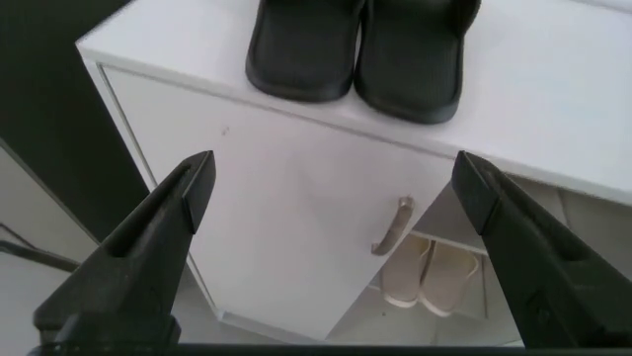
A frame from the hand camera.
| z offset the point at (190,335) from the point at (121,212) | 6 inches. |
| the point at (131,202) depth (from camera) | 27 inches. |
| measured depth of the point at (343,334) | 29 inches. |
